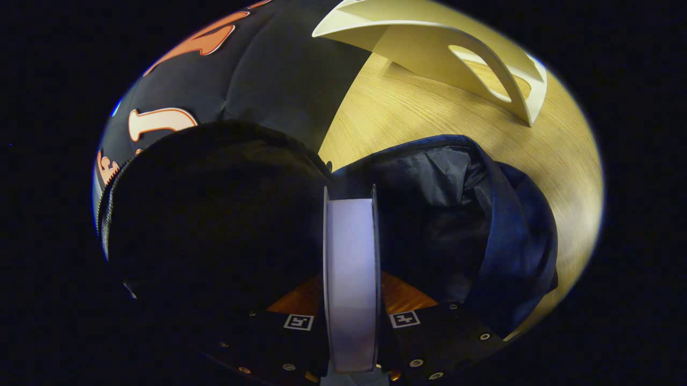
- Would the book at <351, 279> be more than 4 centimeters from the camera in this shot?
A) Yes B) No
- A
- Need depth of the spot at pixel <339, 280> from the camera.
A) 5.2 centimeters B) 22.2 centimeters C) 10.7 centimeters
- C
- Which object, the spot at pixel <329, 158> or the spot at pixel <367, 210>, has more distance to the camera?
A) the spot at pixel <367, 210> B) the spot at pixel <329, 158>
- B
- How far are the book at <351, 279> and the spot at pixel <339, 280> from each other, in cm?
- 0.9 centimeters
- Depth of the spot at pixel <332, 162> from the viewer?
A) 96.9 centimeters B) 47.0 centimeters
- B
